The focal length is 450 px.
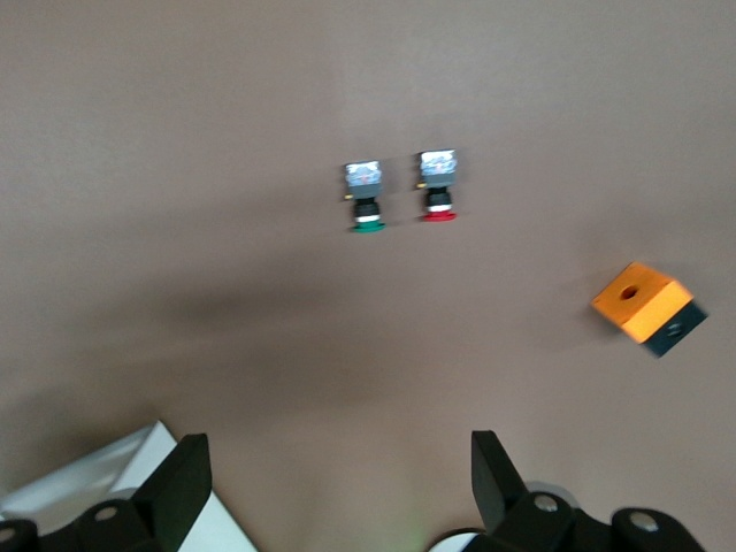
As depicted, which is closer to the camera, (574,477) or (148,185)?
(148,185)

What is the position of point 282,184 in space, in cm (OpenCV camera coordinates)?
(-10.2, -10.7, 51.2)

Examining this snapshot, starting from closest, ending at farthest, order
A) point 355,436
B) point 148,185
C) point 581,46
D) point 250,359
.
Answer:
point 581,46, point 148,185, point 250,359, point 355,436

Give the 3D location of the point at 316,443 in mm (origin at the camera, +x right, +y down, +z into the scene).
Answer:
(-75, 231, 621)

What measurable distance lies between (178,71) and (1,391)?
1.591 feet

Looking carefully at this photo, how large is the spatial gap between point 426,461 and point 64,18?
0.685 metres

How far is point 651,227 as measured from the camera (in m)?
0.531

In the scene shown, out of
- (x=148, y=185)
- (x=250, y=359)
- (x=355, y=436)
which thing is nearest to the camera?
(x=148, y=185)

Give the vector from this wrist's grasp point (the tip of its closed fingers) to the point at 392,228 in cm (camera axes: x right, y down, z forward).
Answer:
(3.7, -11.9, 36.6)

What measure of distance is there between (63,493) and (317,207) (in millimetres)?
475

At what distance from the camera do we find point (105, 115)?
0.488m

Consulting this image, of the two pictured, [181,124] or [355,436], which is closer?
[181,124]

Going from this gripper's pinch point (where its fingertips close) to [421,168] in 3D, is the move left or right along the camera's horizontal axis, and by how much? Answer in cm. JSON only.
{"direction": "right", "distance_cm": 6.6}

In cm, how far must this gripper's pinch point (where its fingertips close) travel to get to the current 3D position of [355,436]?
48.2

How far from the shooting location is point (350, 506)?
25.83 inches

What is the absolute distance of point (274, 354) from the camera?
578mm

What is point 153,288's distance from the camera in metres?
0.549

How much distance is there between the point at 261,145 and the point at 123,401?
15.48 inches

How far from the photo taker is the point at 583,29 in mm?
465

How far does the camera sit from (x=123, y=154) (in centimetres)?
50.0

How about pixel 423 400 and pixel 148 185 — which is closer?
pixel 148 185

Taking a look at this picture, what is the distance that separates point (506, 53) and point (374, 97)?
14.8 cm

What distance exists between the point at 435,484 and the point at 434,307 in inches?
10.94

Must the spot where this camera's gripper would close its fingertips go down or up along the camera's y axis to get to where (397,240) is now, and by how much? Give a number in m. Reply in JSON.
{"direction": "up", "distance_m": 0.104}

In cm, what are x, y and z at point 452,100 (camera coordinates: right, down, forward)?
(9.0, -19.5, 48.7)

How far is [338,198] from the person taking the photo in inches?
20.38

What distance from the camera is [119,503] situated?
105 mm
